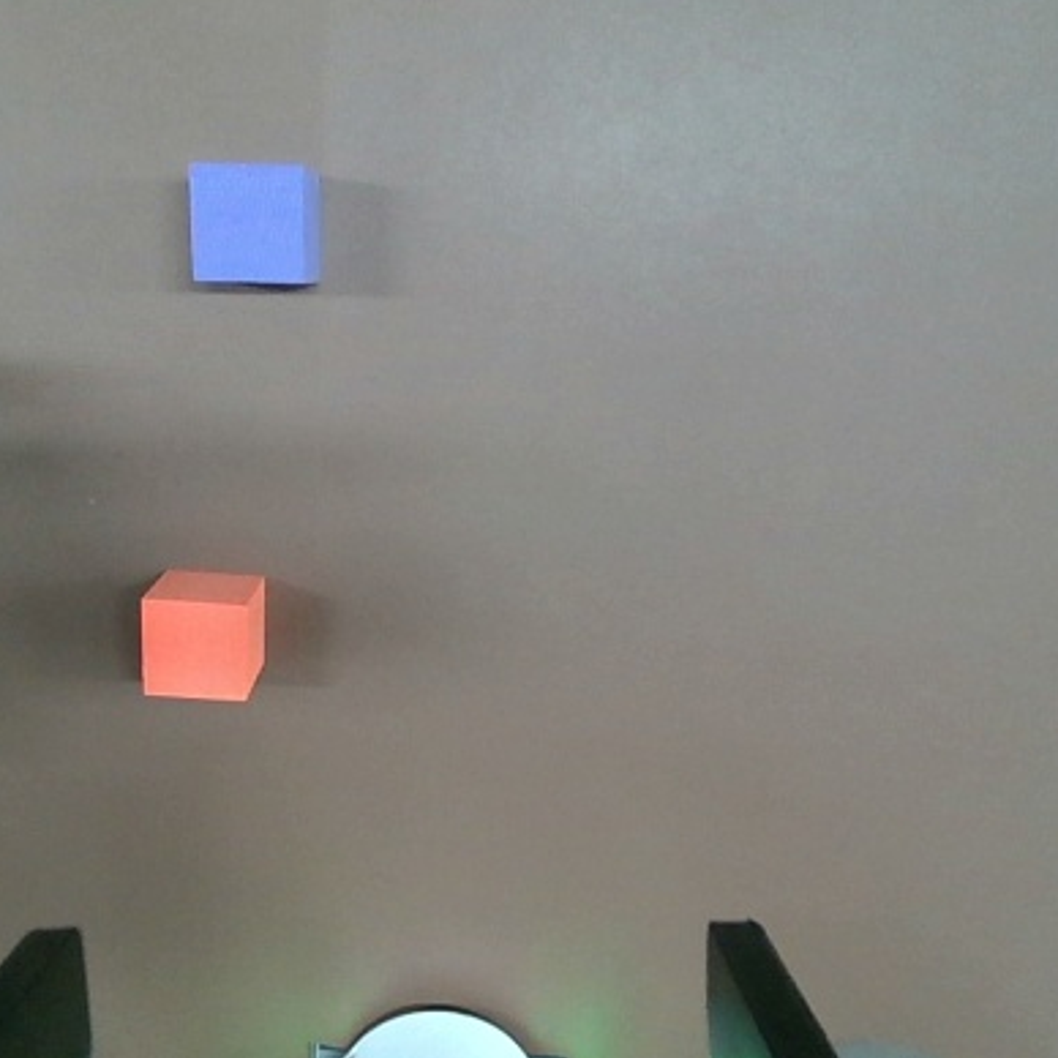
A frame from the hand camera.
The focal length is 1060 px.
With pixel x increasing to the right, is the orange block near column 203, row 636's x-coordinate minus the image centre's x positive or negative?

Negative.

If this photo were rotated 180 degrees, which would then sit nearer the bottom edge, the orange block near column 203, row 636 or the purple block near column 254, row 222?

The purple block.

Is the orange block near column 203, row 636 closest to the left or right edge of the photo?

Left.

Were the purple block near column 254, row 222 exchanged with an item placed at the very middle of the picture, in which direction, right or left, would the item be carried?

Left.

If we cropped this photo down to only its right half, would the purple block near column 254, row 222 still be in it?

No.

